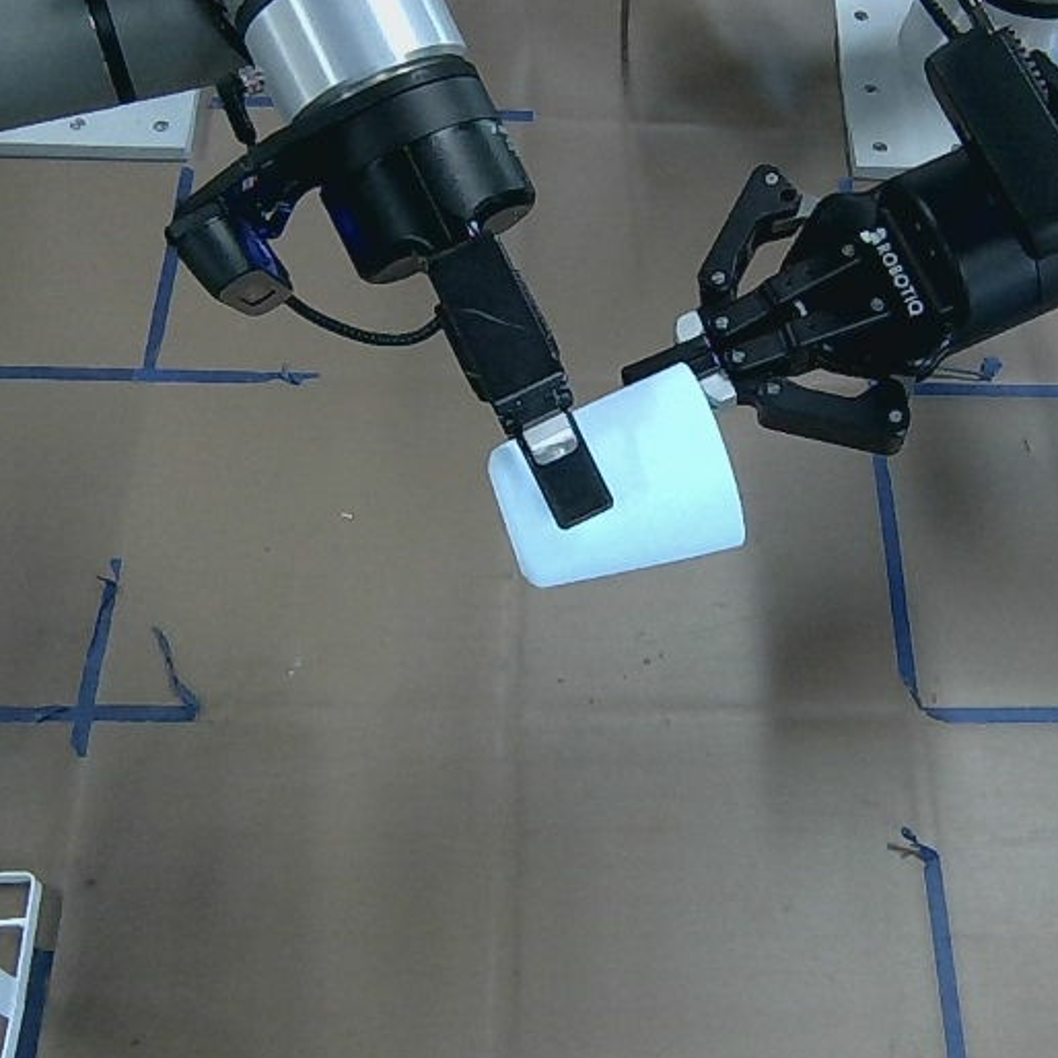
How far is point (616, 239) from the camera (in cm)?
103.9
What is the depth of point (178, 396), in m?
0.95
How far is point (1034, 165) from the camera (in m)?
0.49
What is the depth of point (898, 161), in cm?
107.8
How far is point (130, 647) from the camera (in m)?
0.86
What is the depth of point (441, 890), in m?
0.80
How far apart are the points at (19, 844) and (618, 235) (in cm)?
56.2
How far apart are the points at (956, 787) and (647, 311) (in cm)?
38.6
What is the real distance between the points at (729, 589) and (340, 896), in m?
0.30
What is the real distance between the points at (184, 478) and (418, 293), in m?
0.21
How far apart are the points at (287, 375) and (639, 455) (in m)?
0.50
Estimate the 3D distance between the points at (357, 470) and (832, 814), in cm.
37.2
